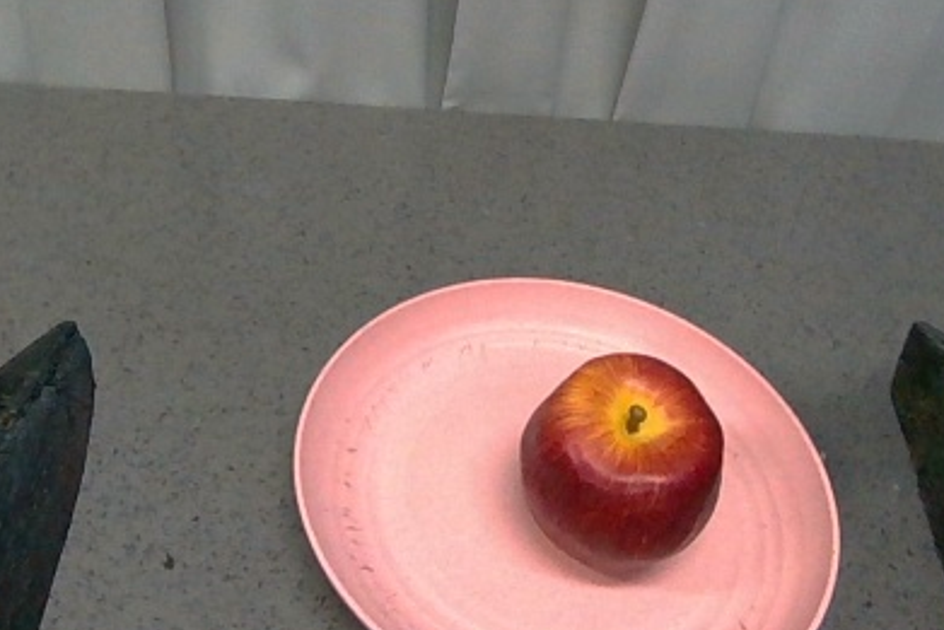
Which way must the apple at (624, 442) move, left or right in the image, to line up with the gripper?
Left
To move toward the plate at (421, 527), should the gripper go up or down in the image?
Down
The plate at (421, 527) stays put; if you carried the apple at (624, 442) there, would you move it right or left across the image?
Left
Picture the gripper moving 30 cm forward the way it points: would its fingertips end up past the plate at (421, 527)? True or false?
True
